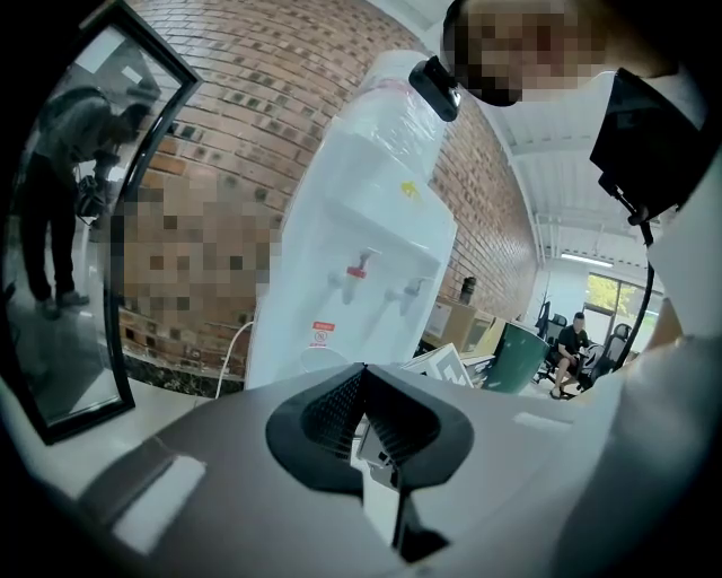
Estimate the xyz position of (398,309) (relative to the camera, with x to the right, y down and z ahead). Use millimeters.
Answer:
(58, 41, 279)

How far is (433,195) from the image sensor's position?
0.253 meters

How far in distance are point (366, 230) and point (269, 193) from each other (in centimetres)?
45.0

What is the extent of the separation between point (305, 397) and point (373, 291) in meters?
0.190

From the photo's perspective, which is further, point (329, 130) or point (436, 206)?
point (436, 206)

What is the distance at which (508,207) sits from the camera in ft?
4.511

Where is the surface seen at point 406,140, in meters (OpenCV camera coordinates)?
(0.078, -0.266, 0.252)

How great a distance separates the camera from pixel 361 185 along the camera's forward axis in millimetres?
189

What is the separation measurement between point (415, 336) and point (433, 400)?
0.267 meters

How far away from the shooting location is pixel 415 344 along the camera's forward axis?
324mm

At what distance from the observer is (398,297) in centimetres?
27.0

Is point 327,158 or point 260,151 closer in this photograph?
point 327,158

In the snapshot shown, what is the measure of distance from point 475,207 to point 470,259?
38.1 centimetres

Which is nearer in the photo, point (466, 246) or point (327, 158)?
point (327, 158)

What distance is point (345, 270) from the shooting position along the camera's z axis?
21.6 centimetres

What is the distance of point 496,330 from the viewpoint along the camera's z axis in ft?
2.559

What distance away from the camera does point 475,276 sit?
1214 mm

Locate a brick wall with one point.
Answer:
(260, 102)
